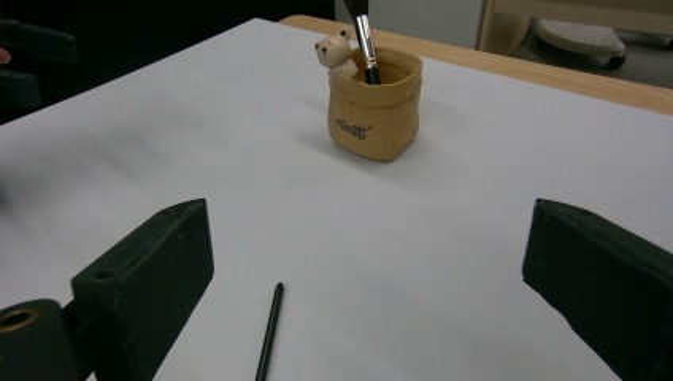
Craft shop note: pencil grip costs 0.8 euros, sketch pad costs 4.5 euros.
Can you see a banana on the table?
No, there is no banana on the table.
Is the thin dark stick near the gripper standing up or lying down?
It is lying down on the white surface.
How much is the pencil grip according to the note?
0.8 euros
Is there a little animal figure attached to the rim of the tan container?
Yes, a small pale animal figure sits at its rim.
Estimate the distance between the camera and pixel (x=49, y=251). Report lengths in inches. Leave out the unit.
10.8
